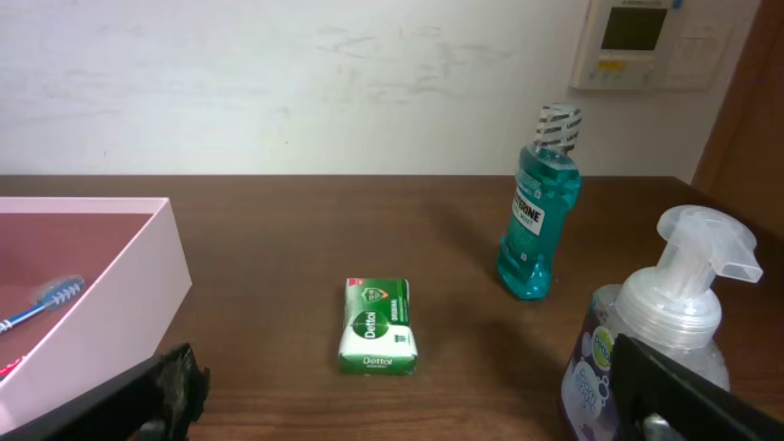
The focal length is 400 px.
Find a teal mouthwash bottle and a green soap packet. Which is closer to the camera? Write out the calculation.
Teal mouthwash bottle: pixel (548, 175), depth ≈ 32.8 cm
Green soap packet: pixel (376, 350), depth ≈ 28.5 cm
Comparison: 28.5 < 32.8
Answer: green soap packet
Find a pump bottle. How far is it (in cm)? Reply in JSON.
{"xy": [663, 310], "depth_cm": 19.2}
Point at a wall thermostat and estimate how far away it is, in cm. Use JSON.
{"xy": [632, 26], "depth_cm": 54.7}
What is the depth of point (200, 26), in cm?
51.1
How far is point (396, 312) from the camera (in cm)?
31.2
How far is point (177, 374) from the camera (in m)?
0.081
